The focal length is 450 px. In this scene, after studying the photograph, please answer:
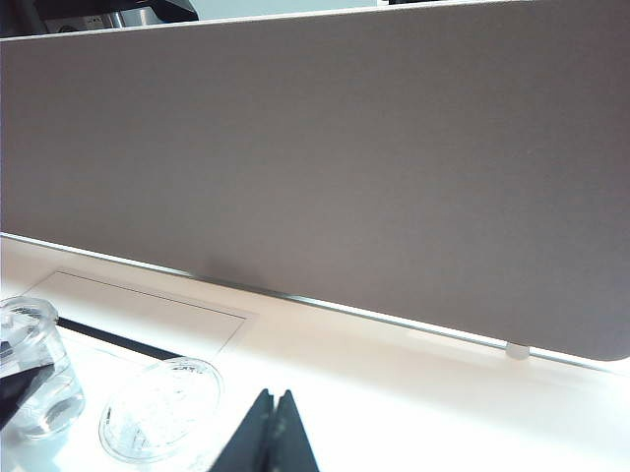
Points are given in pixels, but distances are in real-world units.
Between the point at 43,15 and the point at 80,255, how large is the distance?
0.654m

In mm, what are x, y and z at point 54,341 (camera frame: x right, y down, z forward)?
(-266, 107, 450)

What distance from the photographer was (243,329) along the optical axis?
1.853 feet

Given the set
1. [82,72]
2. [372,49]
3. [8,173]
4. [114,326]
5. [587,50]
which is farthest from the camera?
[8,173]

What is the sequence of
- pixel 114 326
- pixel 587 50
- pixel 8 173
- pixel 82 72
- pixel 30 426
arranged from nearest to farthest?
pixel 587 50 < pixel 30 426 < pixel 82 72 < pixel 114 326 < pixel 8 173

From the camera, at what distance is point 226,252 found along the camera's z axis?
591 millimetres

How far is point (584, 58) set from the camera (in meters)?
0.307

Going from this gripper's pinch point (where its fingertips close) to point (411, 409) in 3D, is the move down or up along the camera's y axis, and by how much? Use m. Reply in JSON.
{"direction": "down", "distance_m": 0.134}

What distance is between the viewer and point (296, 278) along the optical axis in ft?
1.840

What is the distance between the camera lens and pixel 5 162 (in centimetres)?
69.9

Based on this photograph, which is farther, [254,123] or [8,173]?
[8,173]

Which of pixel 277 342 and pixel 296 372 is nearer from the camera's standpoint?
pixel 296 372

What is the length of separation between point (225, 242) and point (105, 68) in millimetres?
241

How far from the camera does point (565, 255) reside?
0.392 m

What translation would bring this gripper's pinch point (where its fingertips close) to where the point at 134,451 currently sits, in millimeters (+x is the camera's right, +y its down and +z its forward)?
(-124, 118, 224)

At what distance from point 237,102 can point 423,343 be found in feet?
1.087

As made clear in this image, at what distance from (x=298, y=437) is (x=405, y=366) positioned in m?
0.428

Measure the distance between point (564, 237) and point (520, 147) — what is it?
9.0 cm

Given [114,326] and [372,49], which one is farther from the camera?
[114,326]

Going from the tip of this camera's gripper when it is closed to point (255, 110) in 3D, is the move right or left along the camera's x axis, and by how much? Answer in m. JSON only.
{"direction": "left", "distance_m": 0.056}

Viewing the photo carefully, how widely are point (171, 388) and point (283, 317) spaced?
230 millimetres

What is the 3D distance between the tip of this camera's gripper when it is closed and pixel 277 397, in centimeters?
40.1

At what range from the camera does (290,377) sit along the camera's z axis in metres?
0.493

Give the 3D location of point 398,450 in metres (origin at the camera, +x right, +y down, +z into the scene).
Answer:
(0.070, 0.196, 0.406)

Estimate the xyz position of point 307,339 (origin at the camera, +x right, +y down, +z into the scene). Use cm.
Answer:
(-1.6, 12.6, 53.6)

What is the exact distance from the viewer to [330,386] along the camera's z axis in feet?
1.557

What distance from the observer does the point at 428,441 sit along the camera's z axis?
1.346 ft
